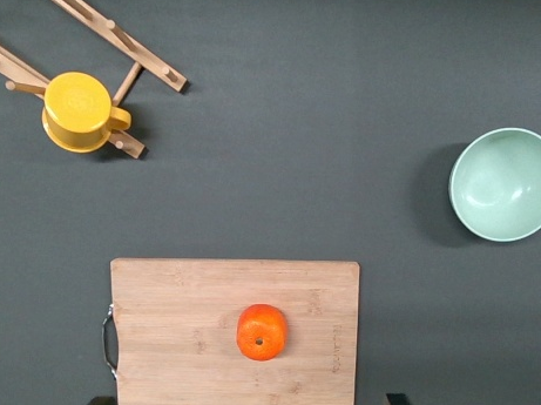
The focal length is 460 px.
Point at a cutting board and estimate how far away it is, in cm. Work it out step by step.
Position in the image: (186, 376)
Endpoints: (118, 341), (355, 346)
Span in the image = √((355 − 118)² + (346 − 341)²) = 237 px
Real span ≈ 32.3 cm
Distance = focal length × real span / span in the image = 460 × 32.3 / 237 = 62.7 cm
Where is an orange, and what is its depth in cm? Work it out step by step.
Position in the image: (261, 329)
Endpoints: (262, 304), (262, 359)
Span in the image = 359 − 304 = 55 px
Real span ≈ 7.0 cm
Distance = focal length × real span / span in the image = 460 × 7.0 / 55 = 58.5 cm
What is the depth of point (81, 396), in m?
0.646
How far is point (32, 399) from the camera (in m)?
0.648
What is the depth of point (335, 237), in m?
0.605
